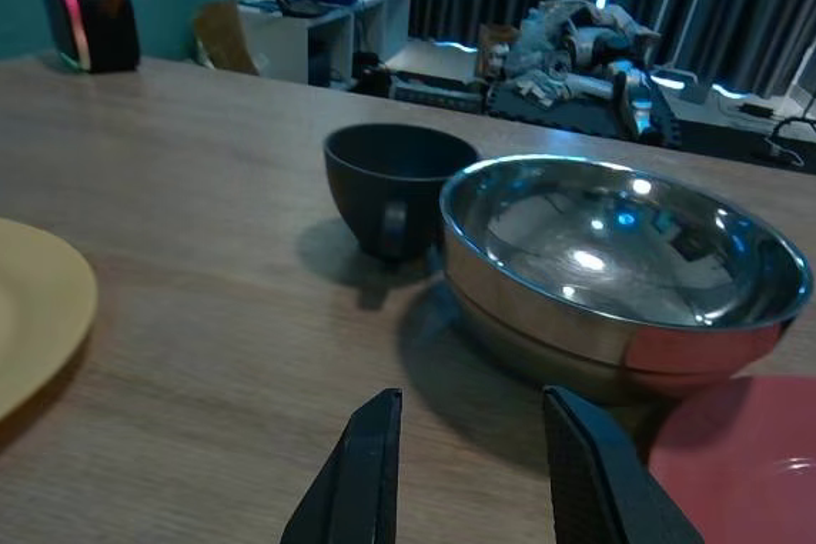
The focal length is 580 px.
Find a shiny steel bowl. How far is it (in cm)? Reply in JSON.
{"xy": [618, 284], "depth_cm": 32.1}
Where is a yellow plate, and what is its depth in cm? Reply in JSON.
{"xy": [23, 287], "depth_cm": 29.4}
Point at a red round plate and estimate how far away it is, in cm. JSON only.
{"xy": [758, 459], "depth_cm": 24.2}
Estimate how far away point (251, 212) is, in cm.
40.4
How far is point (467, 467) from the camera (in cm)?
23.4
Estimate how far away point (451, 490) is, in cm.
22.4
